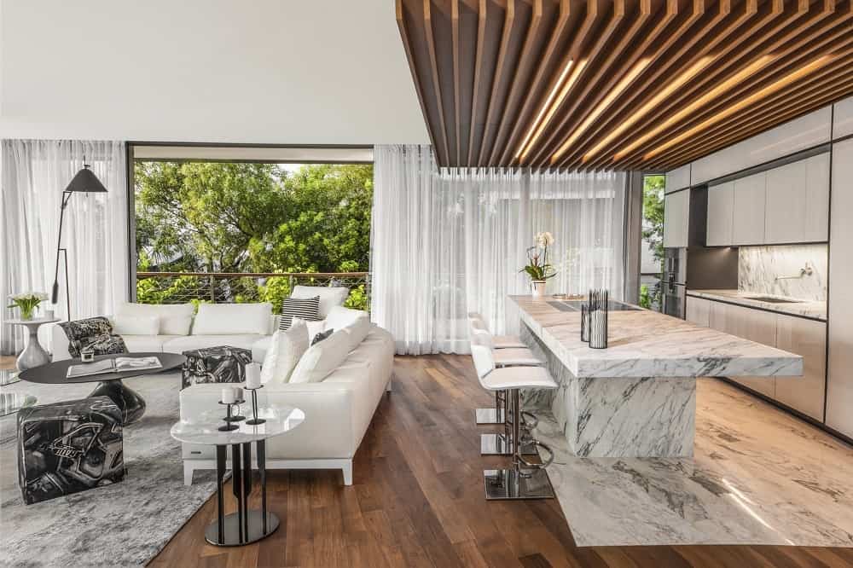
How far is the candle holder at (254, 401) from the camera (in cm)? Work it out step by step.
Opposite edges: (252, 387), (256, 425)
True size ≈ 18.1 cm
Apparent size = √((256 - 252)² + (425 - 387)²) = 38 px
Focal length ≈ 550 px
Depth = focal length · true size / apparent size = 550 · 18.1 / 38 = 262.0 cm
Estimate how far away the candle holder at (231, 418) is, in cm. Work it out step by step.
Opposite edges: (234, 401), (234, 430)
True size ≈ 13.4 cm
Apparent size = 430 - 401 = 29 px
Depth = focal length · true size / apparent size = 550 · 13.4 / 29 = 254.1 cm
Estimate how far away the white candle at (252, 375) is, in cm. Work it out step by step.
Opposite edges: (252, 362), (253, 389)
True size ≈ 12.6 cm
Apparent size = √((253 - 252)² + (389 - 362)²) = 27 px
Depth = focal length · true size / apparent size = 550 · 12.6 / 27 = 256.7 cm
